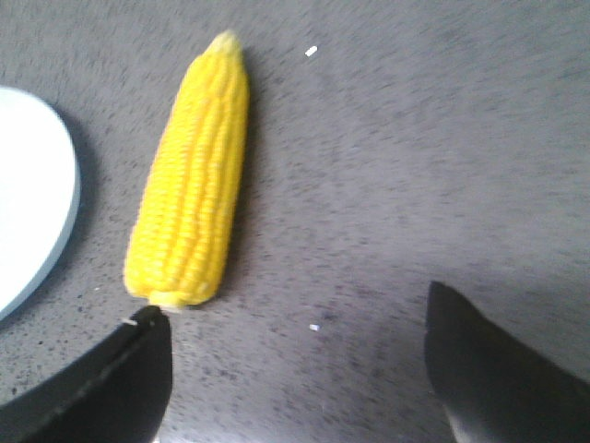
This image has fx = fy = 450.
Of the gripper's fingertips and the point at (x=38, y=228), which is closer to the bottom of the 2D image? The gripper's fingertips.
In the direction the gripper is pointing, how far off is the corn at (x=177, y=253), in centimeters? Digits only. 11
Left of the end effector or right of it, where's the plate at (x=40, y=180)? left
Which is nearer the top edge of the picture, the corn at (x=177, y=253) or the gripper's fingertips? The corn at (x=177, y=253).
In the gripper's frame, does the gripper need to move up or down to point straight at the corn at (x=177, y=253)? down
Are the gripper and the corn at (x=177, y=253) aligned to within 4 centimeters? No.
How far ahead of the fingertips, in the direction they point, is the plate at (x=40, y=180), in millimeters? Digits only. 192
